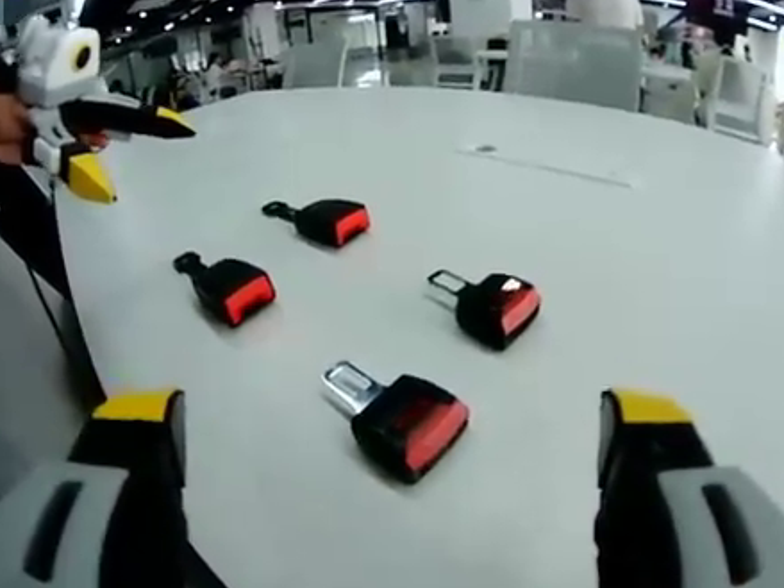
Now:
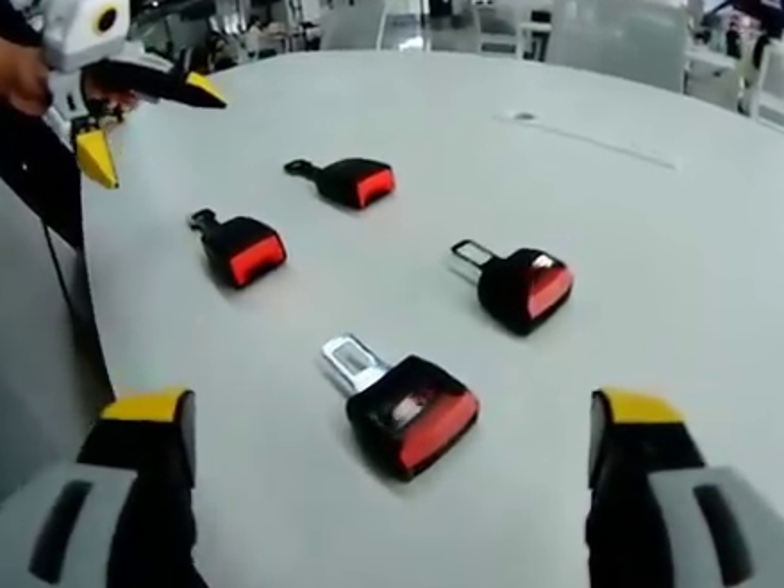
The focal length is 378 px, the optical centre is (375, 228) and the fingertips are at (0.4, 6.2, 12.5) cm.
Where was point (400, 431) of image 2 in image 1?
[403, 440]
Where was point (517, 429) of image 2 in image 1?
[504, 435]
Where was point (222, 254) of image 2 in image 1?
[215, 295]
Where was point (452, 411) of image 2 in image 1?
[446, 420]
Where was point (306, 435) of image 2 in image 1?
[310, 453]
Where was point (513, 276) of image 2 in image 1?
[486, 299]
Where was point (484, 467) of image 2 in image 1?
[478, 470]
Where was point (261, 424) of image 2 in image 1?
[270, 447]
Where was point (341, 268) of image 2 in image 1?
[327, 303]
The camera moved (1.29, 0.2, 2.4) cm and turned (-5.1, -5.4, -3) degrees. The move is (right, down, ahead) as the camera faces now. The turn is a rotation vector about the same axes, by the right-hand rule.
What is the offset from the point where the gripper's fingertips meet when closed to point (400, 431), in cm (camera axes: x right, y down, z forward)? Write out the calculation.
Match in image 1: (403, 440)
Lens distortion: too large to triangulate
Estimated depth ≈ 14.5 cm
Right of the camera ≈ 1.1 cm
Down from the camera ≈ 8.7 cm
Offset = (right, down, depth) - fingertips = (1.1, 8.7, 14.5) - (0.4, 6.2, 12.5) = (0.7, 2.5, 2.0) cm
Between the fingers? no
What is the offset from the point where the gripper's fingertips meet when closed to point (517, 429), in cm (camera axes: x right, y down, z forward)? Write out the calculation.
Match in image 1: (504, 435)
Lens distortion: too large to triangulate
Estimated depth ≈ 15.9 cm
Right of the camera ≈ 7.0 cm
Down from the camera ≈ 10.0 cm
Offset = (right, down, depth) - fingertips = (7.0, 10.0, 15.9) - (0.4, 6.2, 12.5) = (6.6, 3.8, 3.4) cm
Between the fingers? no
